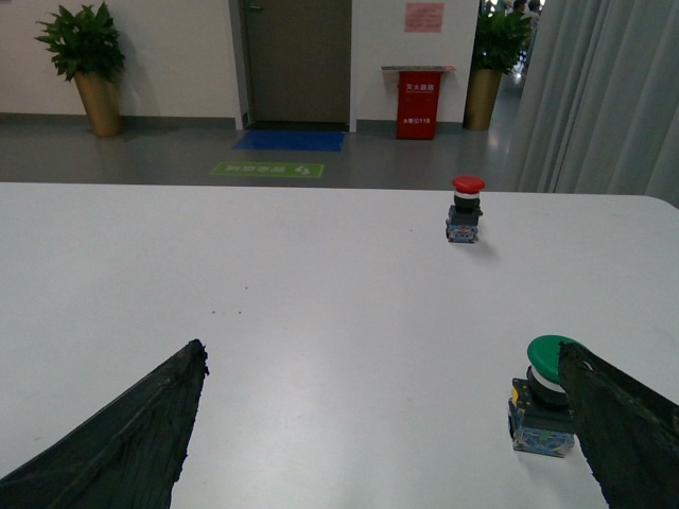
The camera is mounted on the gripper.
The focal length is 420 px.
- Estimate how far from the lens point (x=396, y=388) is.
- Depth: 318 millimeters.
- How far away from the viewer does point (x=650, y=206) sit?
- Approximately 623 millimeters.
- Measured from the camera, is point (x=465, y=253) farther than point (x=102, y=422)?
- yes
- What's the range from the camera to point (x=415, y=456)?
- The camera is 270 millimeters from point (x=415, y=456).
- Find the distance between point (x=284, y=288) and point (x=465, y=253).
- Around 213 millimeters, point to point.
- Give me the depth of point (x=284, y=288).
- Approximately 431 millimeters.
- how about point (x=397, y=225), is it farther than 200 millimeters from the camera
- yes
